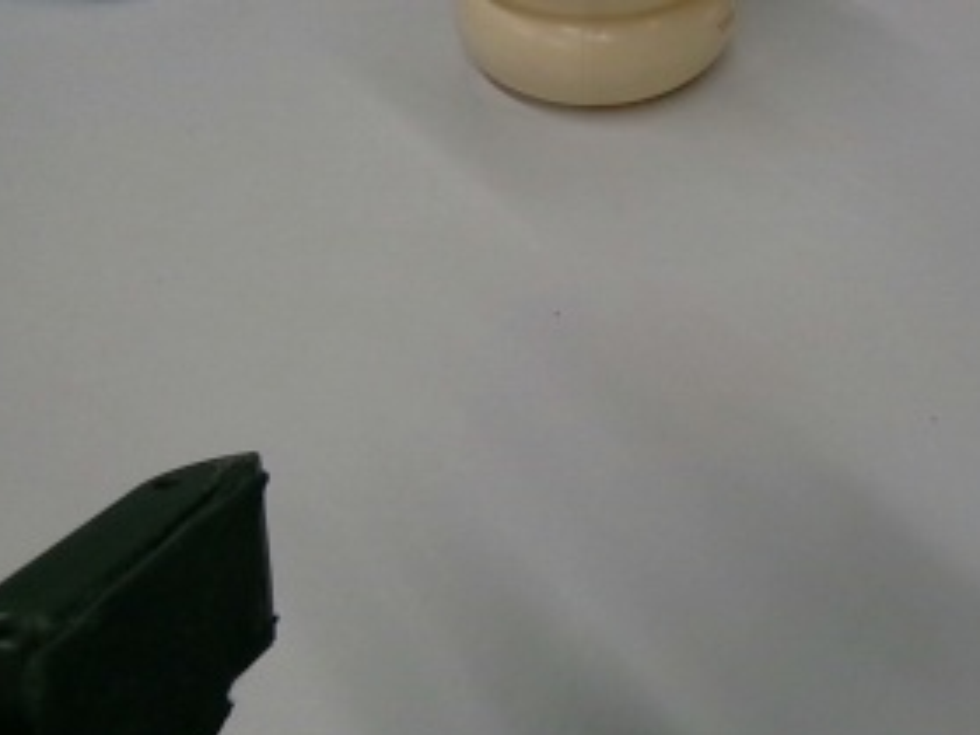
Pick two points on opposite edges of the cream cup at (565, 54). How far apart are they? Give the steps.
Physical size ≈ 8.6 cm
Opposite edges: (470, 54), (719, 54)
Apparent size = 719 - 470 = 249 px
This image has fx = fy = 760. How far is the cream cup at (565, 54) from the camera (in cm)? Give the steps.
Depth = focal length * physical size / apparent size = 760 * 8.6 / 249 = 26.2 cm
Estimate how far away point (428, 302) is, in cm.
22.1
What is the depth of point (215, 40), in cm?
30.5
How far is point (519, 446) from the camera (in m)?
0.19
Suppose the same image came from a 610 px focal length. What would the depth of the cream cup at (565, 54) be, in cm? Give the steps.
Depth = focal length * physical size / apparent size = 610 * 8.6 / 249 = 21.1 cm
